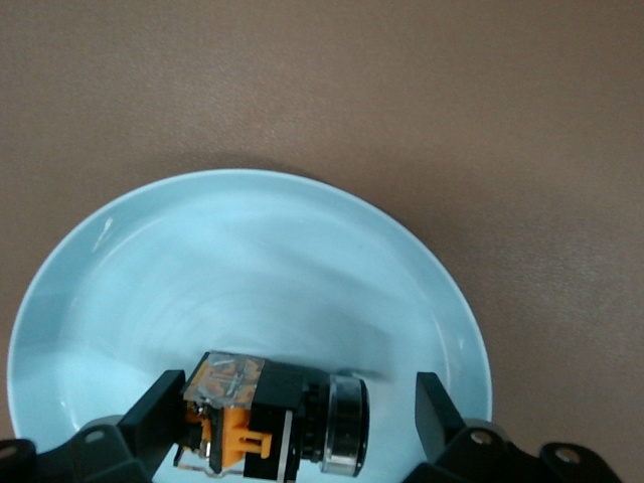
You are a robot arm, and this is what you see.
What's the distance to the plate @ column 253, row 252 from the camera position? (in millimeters) Roughly is fine. Leave out the unit. -> 152
What's the distance to the spot at pixel column 198, row 88 from the camera position? (in millimeters) Roughly is fine. Leave out the unit. -> 144
What's the distance to the switch @ column 272, row 414 from the camera position? (in millimeters) Roughly is fine. Leave out the unit. -> 133
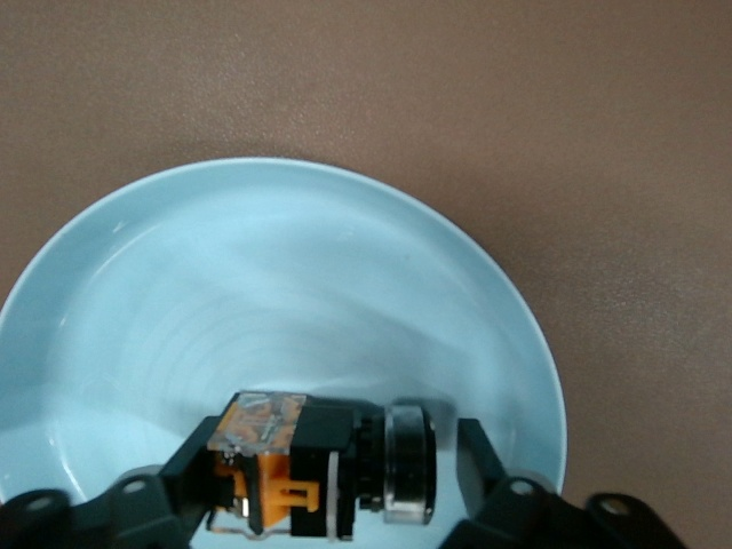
What's the distance to the spot at pixel column 56, row 44 from the camera position? (in millimeters) Roughly is fine. Leave out the unit. -> 135
What's the distance to the blue plate @ column 276, row 287 from the camera position? (in millimeters) Roughly is fine. Leave out the unit. -> 145
What's the distance to the spot at pixel column 459, row 97 from the camera position? (in millimeters) Roughly is fine. Leave out the unit. -> 135
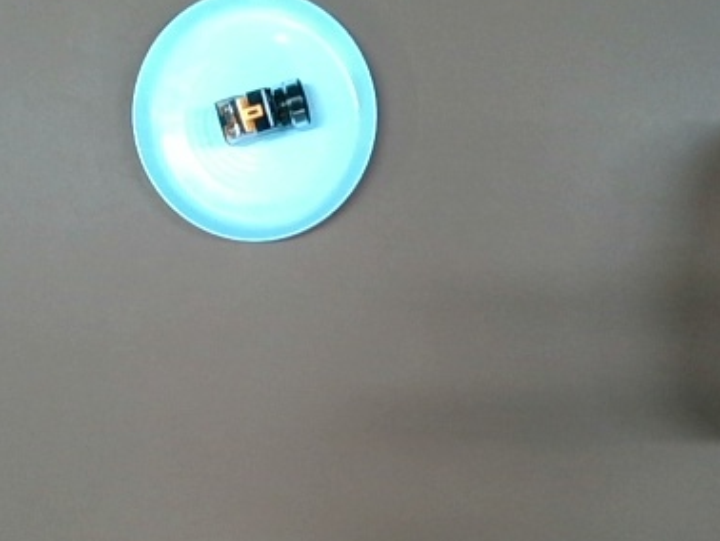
What's the distance to the blue plate @ column 189, row 170 from the camera position? (in millimeters) Roughly is fine. Leave out the unit. -> 579
What's the distance to the spot at pixel column 100, row 477 from the camera position? (in millimeters) Roughly is fine. Leave out the unit. -> 598
What's the distance to the orange switch @ column 265, row 111 from the camera position? (in millimeters) Roughly is fine. Leave out the unit. -> 550
